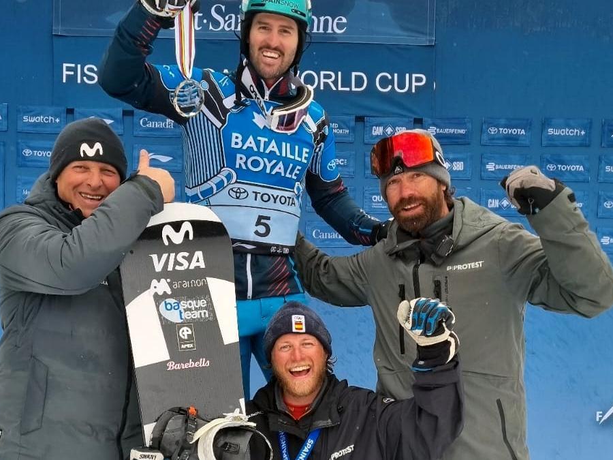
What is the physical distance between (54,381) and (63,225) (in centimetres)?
44

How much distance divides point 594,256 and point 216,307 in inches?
44.8

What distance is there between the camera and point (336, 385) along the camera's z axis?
2.31m

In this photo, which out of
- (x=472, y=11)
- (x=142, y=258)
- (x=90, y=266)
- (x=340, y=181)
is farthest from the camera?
(x=472, y=11)

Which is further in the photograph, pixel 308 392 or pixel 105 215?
pixel 308 392

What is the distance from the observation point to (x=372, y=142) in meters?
4.36

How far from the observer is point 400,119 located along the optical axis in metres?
4.36

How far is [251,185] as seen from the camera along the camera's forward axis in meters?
2.52

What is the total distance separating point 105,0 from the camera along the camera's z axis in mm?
4190

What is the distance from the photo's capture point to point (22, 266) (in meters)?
1.85

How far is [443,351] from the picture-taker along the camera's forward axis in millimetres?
1953

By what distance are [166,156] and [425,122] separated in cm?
159

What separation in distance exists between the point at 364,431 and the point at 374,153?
0.92 m

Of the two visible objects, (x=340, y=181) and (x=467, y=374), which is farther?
(x=340, y=181)

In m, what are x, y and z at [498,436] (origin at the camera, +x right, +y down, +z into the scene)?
(0.59, 0.64, 2.24)

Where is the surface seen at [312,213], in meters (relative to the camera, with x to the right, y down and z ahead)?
(0.04, -0.10, 4.40)

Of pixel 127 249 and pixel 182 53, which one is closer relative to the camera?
pixel 127 249

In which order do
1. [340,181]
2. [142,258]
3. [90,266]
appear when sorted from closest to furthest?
[90,266]
[142,258]
[340,181]

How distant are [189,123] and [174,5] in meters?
0.52

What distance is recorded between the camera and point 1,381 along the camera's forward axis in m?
1.91

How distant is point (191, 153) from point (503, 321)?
3.98 ft

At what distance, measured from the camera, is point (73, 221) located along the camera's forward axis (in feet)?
6.77

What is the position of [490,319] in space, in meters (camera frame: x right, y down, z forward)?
(0.59, 0.29, 2.31)
